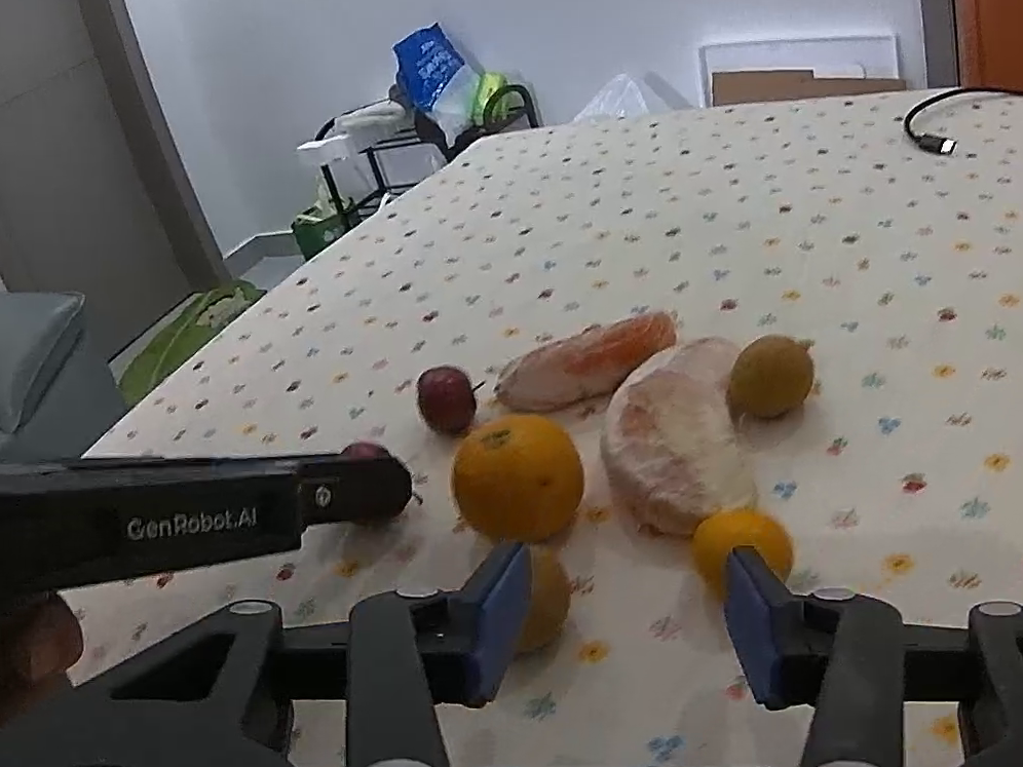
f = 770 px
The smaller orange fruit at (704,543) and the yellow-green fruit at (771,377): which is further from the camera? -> yellow-green fruit
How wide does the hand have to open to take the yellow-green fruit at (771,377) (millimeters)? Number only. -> 26
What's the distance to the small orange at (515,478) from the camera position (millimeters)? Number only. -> 208
